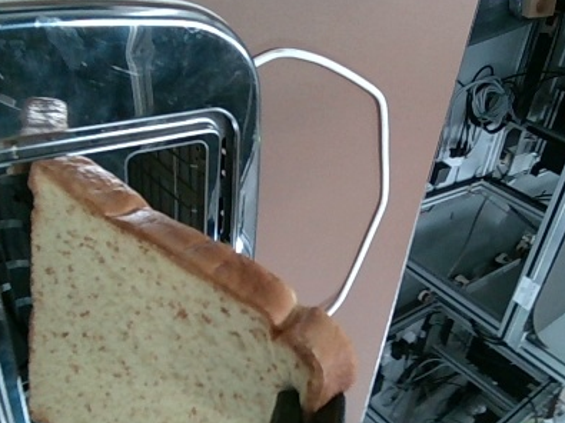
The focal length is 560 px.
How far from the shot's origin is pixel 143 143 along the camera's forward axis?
0.226m

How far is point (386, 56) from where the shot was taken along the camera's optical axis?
1.815ft

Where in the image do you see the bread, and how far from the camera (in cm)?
(145, 335), 18.1 cm

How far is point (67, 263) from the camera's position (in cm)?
19.9

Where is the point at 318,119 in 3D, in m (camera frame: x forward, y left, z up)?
(0.536, -0.035, 0.089)

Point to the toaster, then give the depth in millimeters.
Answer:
[73,63], 197 millimeters

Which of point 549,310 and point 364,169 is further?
point 549,310

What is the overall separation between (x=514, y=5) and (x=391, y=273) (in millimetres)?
1347

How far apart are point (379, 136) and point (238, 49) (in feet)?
1.276

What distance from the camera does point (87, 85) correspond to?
7.97 inches

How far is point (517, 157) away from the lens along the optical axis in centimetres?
218.5

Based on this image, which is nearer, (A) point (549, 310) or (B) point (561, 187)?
(B) point (561, 187)

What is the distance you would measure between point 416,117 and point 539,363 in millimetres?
1024

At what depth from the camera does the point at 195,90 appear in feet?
0.751

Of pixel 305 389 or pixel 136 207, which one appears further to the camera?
pixel 136 207

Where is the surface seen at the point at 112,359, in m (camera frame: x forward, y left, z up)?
(0.195, 0.057, -0.051)

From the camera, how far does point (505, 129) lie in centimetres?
206.7

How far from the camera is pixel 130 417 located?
196 mm

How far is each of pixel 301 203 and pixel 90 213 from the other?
15.76 inches
